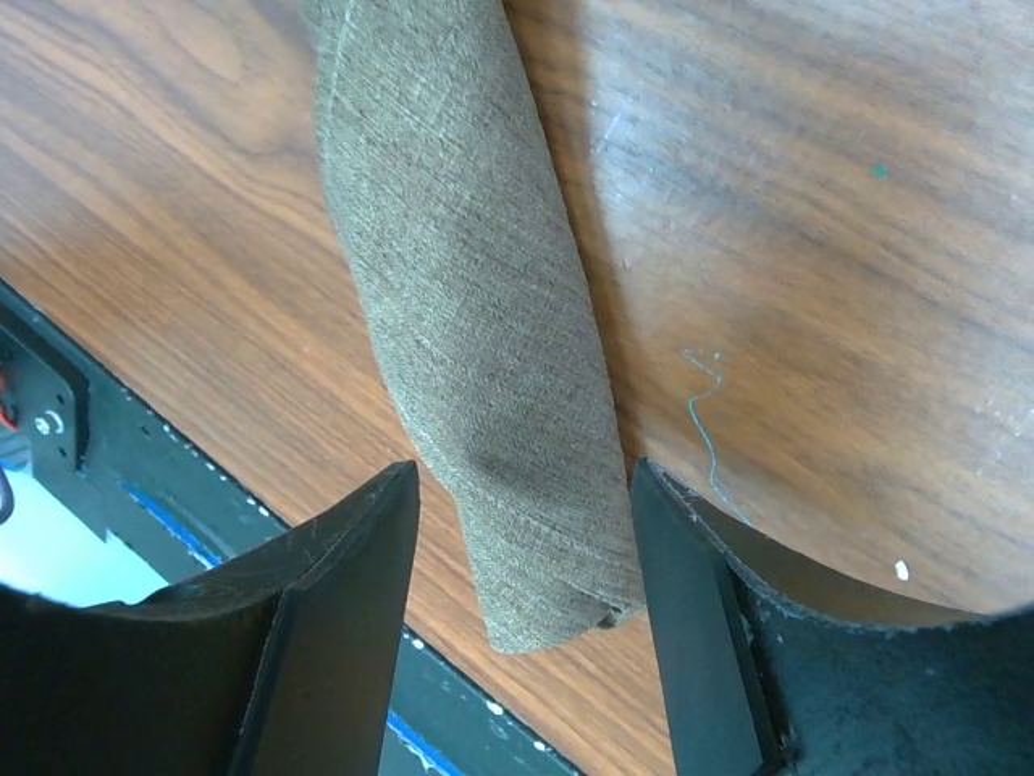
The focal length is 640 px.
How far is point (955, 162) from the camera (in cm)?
12.2
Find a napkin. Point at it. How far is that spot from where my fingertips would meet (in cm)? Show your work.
Where the fingertips would meet: pixel (524, 474), depth ≈ 14.9 cm
Napkin: pixel (469, 324), depth ≈ 15.4 cm
Ahead = object depth − fingertip depth = 15.4 − 14.9 = 0.5 cm
Right of the fingertips ≈ -1.3 cm
Down from the fingertips ≈ -3.6 cm
Total distance = √(ahead² + right² + down²) = √(0.5² + (-1.3)² + (-3.6)²) = 3.9 cm
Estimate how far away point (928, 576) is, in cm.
15.7
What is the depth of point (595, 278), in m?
0.168
